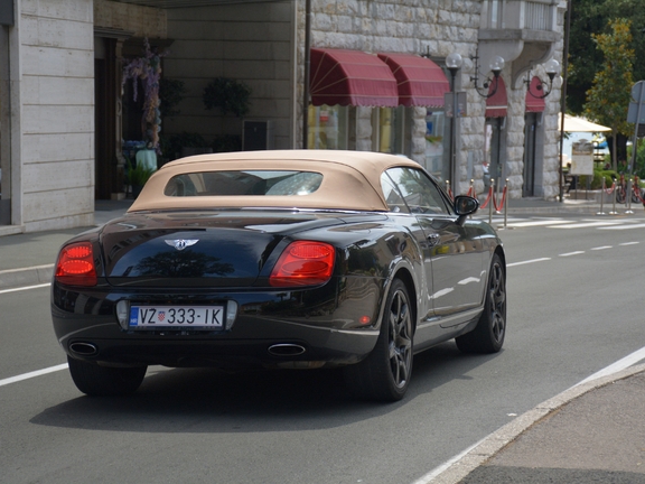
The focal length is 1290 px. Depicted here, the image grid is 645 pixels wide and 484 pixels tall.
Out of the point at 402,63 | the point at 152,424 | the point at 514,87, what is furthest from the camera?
the point at 514,87

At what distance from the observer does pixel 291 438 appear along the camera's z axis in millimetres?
6274

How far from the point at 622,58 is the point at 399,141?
25.7 metres

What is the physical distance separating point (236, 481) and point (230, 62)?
2426cm

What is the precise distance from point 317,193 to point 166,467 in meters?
2.34

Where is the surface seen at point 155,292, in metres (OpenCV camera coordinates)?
(-0.85, 0.26, 6.56)

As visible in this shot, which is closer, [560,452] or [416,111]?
[560,452]

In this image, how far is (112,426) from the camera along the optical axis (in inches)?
259

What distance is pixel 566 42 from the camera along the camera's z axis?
4283cm

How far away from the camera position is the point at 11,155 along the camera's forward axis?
19482 mm

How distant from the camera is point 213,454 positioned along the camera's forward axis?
19.4 ft

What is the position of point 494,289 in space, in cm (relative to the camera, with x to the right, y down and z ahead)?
(124, 34, 932)

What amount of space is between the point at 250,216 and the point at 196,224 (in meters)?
0.32

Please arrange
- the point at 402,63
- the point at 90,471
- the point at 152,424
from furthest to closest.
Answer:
the point at 402,63 > the point at 152,424 > the point at 90,471

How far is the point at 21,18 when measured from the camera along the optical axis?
19450mm

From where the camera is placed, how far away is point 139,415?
22.5 feet

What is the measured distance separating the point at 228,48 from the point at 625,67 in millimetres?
31357

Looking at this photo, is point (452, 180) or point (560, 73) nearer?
point (452, 180)

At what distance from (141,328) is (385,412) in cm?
139

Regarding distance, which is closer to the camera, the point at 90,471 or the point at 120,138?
the point at 90,471

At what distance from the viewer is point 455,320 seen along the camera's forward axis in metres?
8.35

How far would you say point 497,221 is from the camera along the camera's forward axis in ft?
95.2

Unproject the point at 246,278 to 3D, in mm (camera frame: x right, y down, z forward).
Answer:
(-379, 183, 6495)
